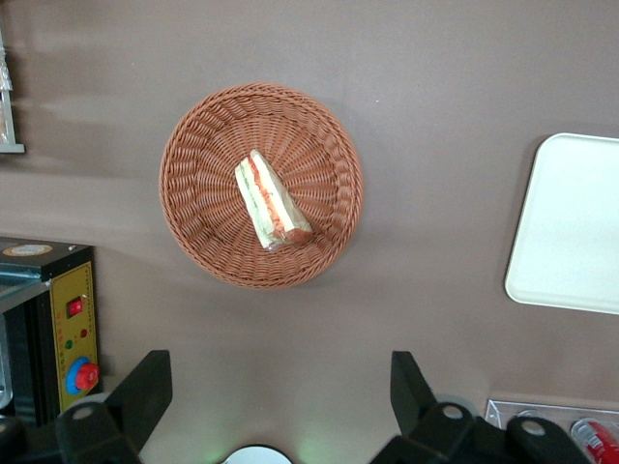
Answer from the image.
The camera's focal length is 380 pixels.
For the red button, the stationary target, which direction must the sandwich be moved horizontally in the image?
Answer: left
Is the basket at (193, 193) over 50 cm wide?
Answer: Nope
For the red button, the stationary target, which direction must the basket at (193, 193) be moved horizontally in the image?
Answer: left
